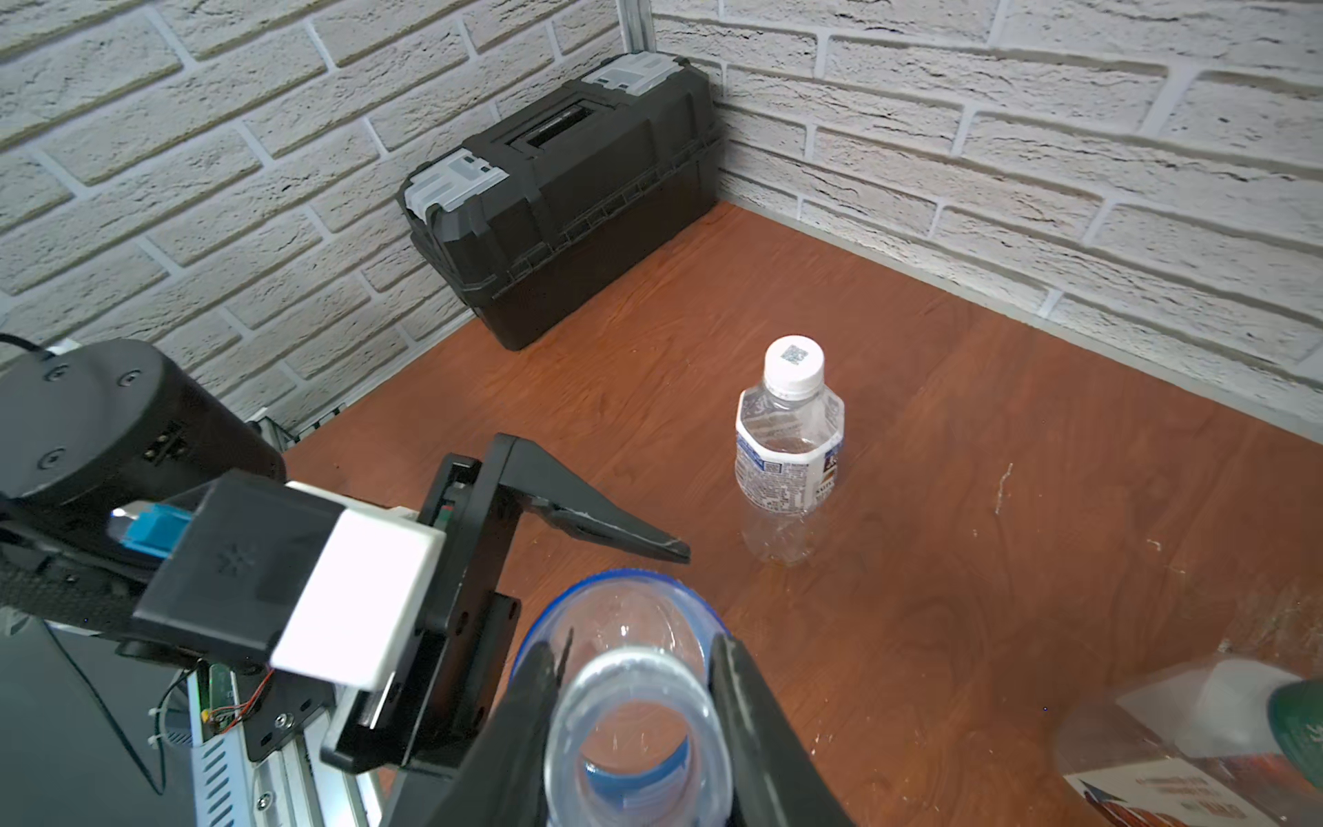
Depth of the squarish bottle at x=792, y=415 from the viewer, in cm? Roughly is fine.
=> 26cm
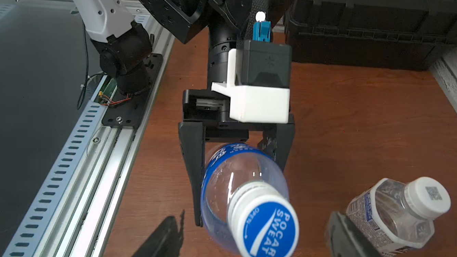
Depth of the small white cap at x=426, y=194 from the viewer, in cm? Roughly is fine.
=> 20cm
